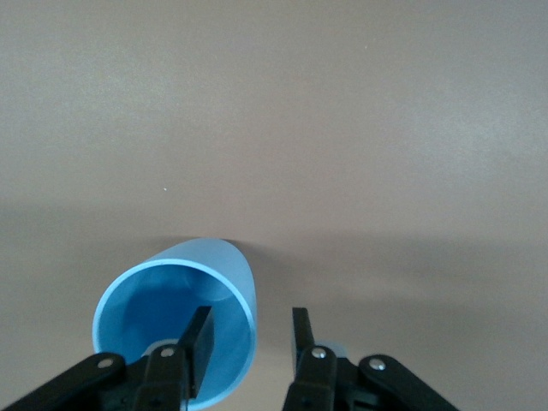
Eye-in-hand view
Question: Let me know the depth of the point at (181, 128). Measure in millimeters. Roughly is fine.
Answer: 246 millimetres

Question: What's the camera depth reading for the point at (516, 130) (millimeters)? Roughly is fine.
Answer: 248 millimetres

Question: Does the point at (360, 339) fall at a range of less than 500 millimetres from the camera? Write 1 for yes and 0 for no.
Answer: 1

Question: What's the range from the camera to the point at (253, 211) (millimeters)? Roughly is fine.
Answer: 254 millimetres

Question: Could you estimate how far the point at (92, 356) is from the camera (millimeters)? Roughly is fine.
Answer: 110 millimetres

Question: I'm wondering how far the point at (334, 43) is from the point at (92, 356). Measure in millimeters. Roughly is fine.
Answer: 237 millimetres

